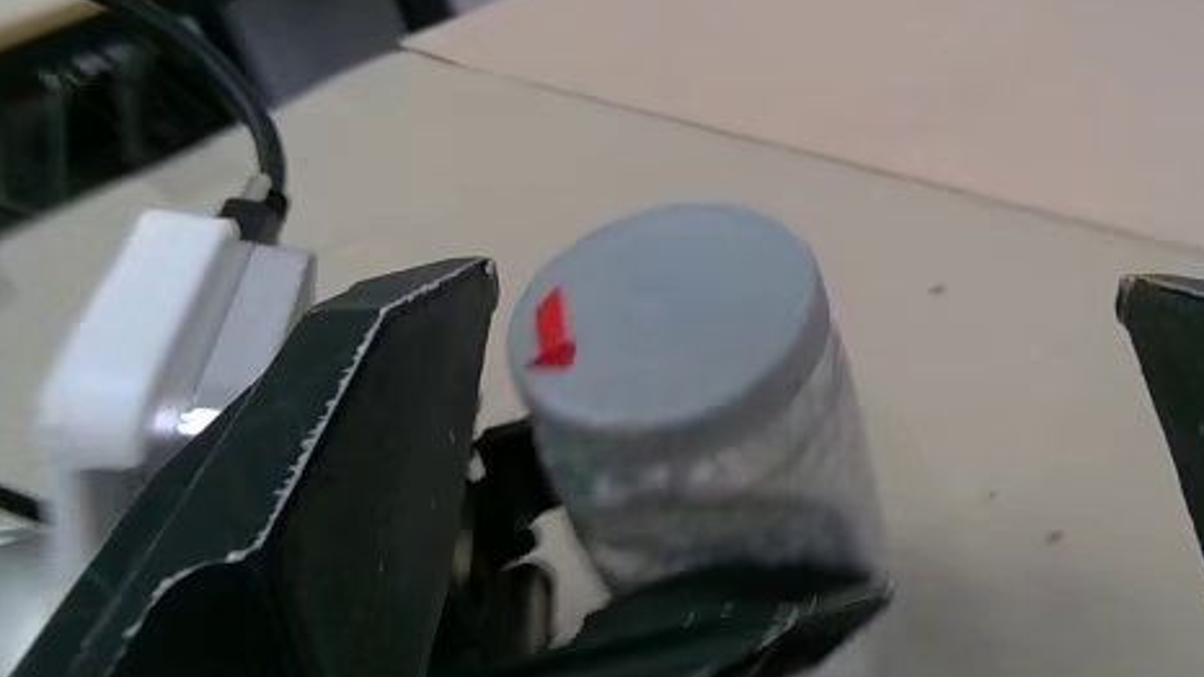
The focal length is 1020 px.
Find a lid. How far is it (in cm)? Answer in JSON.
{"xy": [673, 308], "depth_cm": 17.6}
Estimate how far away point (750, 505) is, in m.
0.166
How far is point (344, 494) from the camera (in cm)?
6.6
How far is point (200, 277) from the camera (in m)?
0.137
